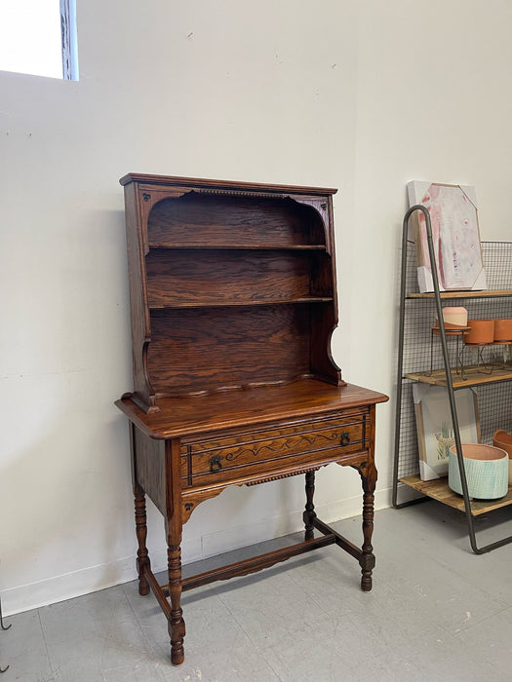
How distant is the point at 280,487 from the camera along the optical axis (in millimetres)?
2637

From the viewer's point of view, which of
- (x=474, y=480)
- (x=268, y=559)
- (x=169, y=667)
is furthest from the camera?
(x=474, y=480)

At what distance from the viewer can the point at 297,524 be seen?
8.89 feet

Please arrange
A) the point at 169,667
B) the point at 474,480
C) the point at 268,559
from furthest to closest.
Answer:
the point at 474,480 > the point at 268,559 > the point at 169,667

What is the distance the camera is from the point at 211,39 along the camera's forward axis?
7.27 ft

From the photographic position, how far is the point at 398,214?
2.82 meters

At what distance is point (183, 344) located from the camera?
2215mm

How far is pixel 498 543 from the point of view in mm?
2607

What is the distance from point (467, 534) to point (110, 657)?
182 cm

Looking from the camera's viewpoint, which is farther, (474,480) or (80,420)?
(474,480)

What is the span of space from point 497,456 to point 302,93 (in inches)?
83.7

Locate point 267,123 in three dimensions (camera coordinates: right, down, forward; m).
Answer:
(0.05, -0.99, 2.39)

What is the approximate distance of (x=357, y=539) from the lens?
8.71ft

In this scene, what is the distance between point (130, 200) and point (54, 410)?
0.88 meters

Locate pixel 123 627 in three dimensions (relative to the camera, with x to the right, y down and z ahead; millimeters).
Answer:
(-505, 1094, 2012)

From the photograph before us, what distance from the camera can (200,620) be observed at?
6.79 ft

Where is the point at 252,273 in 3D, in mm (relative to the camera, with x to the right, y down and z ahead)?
(-17, -299, 2330)

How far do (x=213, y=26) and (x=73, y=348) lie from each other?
4.77 feet

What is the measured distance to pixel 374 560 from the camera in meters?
2.25

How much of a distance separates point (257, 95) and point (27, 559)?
7.14 ft

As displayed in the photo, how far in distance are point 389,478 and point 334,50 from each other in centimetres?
227

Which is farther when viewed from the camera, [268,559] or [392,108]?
[392,108]

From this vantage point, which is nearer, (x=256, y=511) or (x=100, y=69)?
(x=100, y=69)
